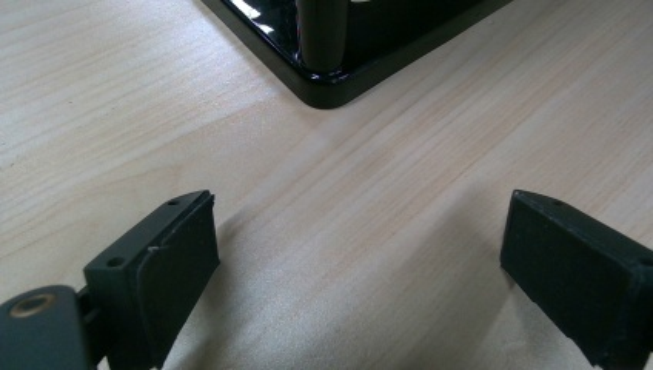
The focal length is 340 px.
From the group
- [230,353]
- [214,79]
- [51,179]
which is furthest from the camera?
[214,79]

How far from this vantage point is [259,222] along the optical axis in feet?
0.349

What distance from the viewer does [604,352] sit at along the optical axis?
0.061 metres

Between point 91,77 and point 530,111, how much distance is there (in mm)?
174

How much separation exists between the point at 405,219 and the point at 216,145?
71mm

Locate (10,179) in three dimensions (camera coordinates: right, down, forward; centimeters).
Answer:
(-10.8, -0.2, 11.3)

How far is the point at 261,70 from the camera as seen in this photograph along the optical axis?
13.6 cm

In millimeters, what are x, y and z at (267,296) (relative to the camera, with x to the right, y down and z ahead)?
(-17, 32, 96)

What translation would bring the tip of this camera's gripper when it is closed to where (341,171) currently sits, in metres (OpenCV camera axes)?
(-0.005, -0.012, 0.001)

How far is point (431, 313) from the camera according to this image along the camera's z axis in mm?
94

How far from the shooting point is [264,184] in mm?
112

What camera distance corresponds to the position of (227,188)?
11.2 cm

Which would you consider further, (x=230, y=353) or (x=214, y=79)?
(x=214, y=79)

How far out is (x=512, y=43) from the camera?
14.4 centimetres

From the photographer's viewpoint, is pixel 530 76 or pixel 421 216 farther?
pixel 530 76

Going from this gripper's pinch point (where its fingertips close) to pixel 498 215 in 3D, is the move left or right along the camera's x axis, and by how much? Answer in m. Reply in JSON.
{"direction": "right", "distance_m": 0.046}

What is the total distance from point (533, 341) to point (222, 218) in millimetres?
97

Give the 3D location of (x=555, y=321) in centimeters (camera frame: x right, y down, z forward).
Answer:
(5.0, 3.0, 7.3)

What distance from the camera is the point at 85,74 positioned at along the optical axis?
135 mm

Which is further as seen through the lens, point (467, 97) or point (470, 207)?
point (467, 97)

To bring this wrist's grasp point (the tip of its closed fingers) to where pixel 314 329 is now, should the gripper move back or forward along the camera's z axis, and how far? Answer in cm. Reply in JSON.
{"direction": "back", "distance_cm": 2.1}

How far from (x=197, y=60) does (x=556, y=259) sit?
5.53 inches

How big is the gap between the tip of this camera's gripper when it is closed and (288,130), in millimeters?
37

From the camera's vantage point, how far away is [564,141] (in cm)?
12.1

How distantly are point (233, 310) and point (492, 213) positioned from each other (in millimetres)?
85

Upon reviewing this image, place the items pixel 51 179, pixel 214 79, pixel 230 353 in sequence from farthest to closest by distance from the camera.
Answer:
pixel 214 79 > pixel 51 179 > pixel 230 353

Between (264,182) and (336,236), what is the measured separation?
0.031 m
